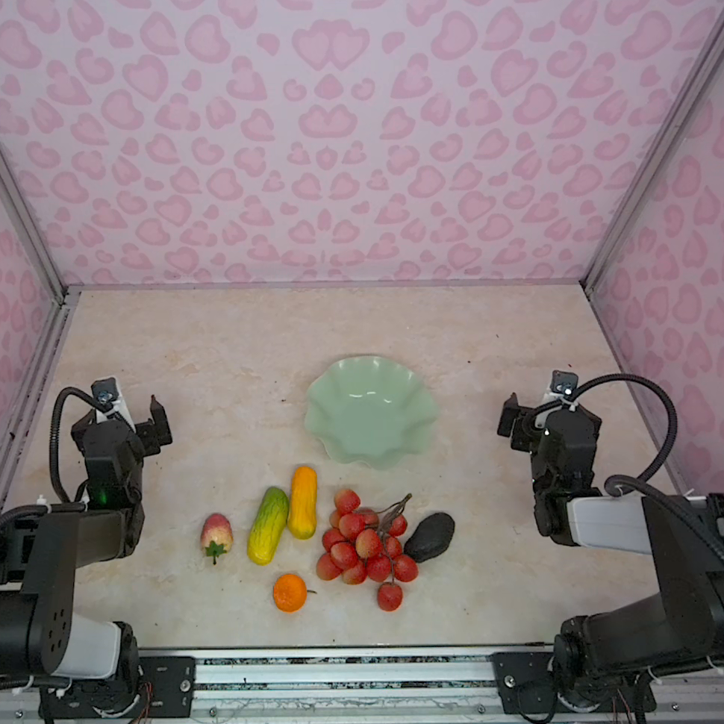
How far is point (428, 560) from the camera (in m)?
0.84
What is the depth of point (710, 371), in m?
0.94
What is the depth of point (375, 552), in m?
0.80
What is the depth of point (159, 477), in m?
0.95
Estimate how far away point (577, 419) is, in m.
0.74
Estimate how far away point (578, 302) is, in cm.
120.7
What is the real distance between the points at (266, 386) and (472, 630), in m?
0.52
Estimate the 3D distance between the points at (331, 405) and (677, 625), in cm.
61.3
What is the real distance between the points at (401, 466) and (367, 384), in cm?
15.8
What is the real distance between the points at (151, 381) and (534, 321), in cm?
80.1
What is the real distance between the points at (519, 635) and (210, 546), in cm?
46.2
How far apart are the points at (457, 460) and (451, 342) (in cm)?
26.7
